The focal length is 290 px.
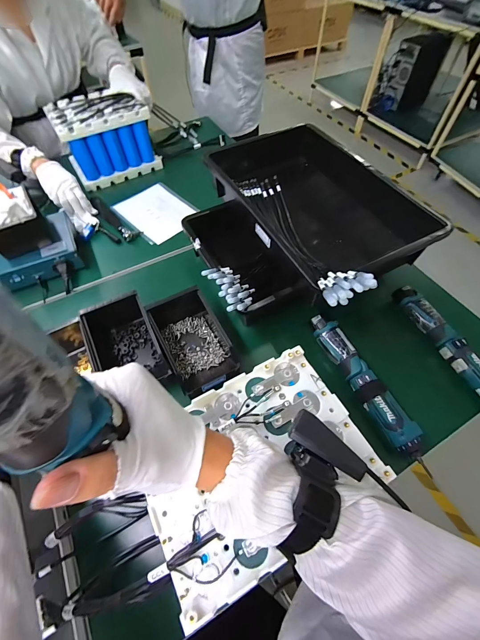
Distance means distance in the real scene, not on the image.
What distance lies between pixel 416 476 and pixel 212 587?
1134 millimetres

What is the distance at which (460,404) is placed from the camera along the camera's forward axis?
0.502m

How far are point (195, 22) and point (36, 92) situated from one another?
64.4cm

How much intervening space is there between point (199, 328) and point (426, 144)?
241.6cm

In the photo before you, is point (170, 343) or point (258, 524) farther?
point (170, 343)

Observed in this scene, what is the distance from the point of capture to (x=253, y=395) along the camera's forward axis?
1.123ft

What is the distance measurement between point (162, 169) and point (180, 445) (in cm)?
87.2

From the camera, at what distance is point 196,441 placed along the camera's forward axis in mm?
218

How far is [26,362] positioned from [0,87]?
1.007m

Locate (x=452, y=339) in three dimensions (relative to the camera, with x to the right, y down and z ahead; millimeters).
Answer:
(374, 34, 503)

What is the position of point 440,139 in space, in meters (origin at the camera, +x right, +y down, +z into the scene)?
(1.344, -1.210, 1.916)

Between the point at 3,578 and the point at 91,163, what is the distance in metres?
0.859

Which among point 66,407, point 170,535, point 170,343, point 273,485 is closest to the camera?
point 66,407

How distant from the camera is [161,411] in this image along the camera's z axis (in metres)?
0.194

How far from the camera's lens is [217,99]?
118.1 cm

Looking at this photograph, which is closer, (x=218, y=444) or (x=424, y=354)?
(x=218, y=444)

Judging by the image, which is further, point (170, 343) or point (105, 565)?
point (170, 343)

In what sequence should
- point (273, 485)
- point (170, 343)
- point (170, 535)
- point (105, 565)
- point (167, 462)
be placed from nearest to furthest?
1. point (167, 462)
2. point (273, 485)
3. point (170, 535)
4. point (105, 565)
5. point (170, 343)

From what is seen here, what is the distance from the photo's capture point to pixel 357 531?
0.213 meters

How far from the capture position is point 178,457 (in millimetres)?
196

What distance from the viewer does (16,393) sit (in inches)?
3.50

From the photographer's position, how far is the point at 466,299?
1.645m

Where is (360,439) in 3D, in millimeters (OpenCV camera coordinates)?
(134, 133, 318)
